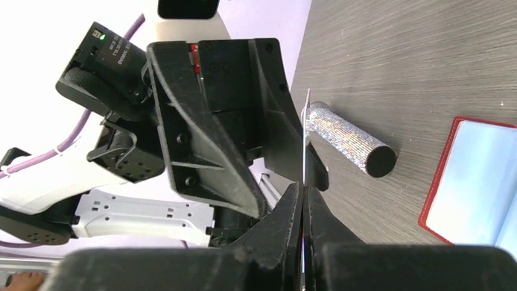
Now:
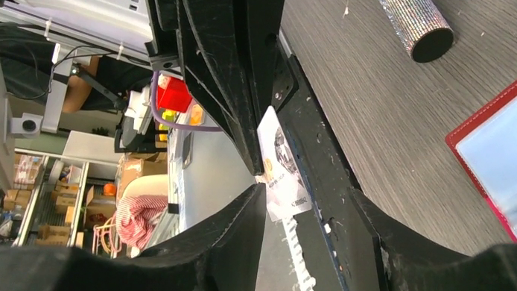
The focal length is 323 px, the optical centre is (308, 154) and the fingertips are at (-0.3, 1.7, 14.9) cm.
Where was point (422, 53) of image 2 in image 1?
[374, 169]
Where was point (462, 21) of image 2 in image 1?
[396, 138]
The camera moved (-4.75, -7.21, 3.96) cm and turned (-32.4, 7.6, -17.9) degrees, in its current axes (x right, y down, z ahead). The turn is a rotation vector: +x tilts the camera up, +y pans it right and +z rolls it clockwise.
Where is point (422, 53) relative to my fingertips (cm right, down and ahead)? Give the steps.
In image 1: (374, 169)
Lens distortion: small
With the camera's turn undone = (374, 169) rotated by (32.4, -7.6, 17.9) degrees = (358, -9)
Disparity in x = 358 - 422 = -64 px
Pixels from centre = 358 - 308 = 50 px
Depth = (focal length * move right - pixels from centre * move ahead) / disparity = (323 * (-4.75) - 50 * 3.96) / (-64) = (-1534.25 - 198) / (-64) = -1732.25 / (-64) = 27.1 cm
Right of the camera = (x - centre x) * depth / focal length = (422 - 308) * 27.1 / 323 = 9.6 cm
Down from the camera = (y - centre y) * depth / focal length = (53 - 154) * 27.1 / 323 = -8.5 cm
Offset = (right, down, depth) - fingertips = (9.6, -8.5, 27.1) - (-0.3, 1.7, 14.9) = (9.9, -10.2, 12.2) cm
If I closed now, would that point be between the fingertips? no
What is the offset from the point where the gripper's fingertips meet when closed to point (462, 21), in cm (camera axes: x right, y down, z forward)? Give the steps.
In image 1: (396, 138)
Lens distortion: small
With the camera's turn undone = (396, 138) rotated by (32.4, -7.6, 17.9) degrees = (395, -38)
Disparity in x = 395 - 462 = -67 px
Pixels from centre = 395 - 308 = 87 px
Depth = (focal length * move right - pixels from centre * move ahead) / disparity = (323 * (-4.75) - 87 * 3.96) / (-67) = (-1534.25 - 344.52) / (-67) = -1878.77 / (-67) = 28.0 cm
Right of the camera: about 13.5 cm
Down from the camera: about -11.7 cm
Offset = (right, down, depth) - fingertips = (13.5, -11.7, 28.0) - (-0.3, 1.7, 14.9) = (13.8, -13.4, 13.1) cm
If I closed now, would that point be between the fingertips? no
